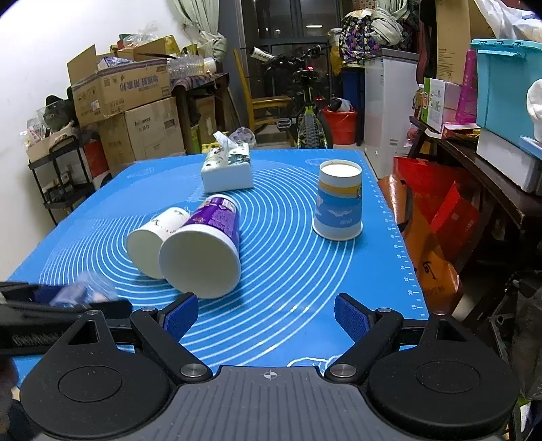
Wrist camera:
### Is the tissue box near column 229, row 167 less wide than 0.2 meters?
yes

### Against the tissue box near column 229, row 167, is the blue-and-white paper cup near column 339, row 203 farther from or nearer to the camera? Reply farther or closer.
closer

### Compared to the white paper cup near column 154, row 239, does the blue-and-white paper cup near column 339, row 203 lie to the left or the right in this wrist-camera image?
right

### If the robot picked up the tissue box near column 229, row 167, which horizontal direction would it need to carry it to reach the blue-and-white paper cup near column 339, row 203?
right

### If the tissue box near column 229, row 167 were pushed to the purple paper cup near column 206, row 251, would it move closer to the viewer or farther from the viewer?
closer

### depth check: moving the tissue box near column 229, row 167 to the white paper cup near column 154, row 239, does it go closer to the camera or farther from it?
closer

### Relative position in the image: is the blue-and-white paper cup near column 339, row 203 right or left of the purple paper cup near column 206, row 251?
right

